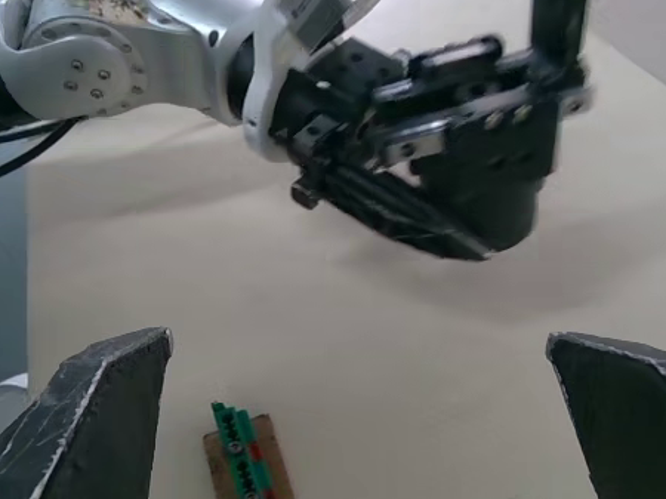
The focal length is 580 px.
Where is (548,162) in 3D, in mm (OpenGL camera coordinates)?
(80, 32, -218)

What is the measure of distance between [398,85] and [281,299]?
0.373ft

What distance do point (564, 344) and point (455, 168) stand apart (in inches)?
4.83

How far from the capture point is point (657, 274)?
26.3 cm

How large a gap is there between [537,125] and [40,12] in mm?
214

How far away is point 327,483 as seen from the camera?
0.696ft

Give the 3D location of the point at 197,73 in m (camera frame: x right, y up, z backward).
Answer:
(-0.060, 0.078, -0.262)

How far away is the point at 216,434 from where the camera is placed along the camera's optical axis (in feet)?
0.746

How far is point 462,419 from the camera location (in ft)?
0.736

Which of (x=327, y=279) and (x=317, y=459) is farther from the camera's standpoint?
(x=327, y=279)

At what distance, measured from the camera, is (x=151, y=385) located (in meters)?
0.094

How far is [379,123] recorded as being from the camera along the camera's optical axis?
0.214 meters

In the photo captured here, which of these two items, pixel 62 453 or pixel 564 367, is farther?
pixel 564 367

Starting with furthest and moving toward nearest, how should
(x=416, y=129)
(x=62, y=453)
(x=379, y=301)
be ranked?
(x=379, y=301) → (x=416, y=129) → (x=62, y=453)

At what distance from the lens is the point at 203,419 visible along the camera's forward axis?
0.235m

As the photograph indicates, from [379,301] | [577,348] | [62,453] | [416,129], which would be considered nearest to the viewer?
[62,453]

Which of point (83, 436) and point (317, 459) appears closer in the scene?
point (83, 436)

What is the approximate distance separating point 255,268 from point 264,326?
0.038 meters

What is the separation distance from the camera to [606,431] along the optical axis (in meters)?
0.086

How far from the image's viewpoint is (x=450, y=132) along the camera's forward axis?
0.203m

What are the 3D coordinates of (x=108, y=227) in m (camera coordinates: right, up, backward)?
(-0.125, 0.012, -0.324)

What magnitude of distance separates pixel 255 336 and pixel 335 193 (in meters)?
0.076

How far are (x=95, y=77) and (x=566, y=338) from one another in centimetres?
23.8
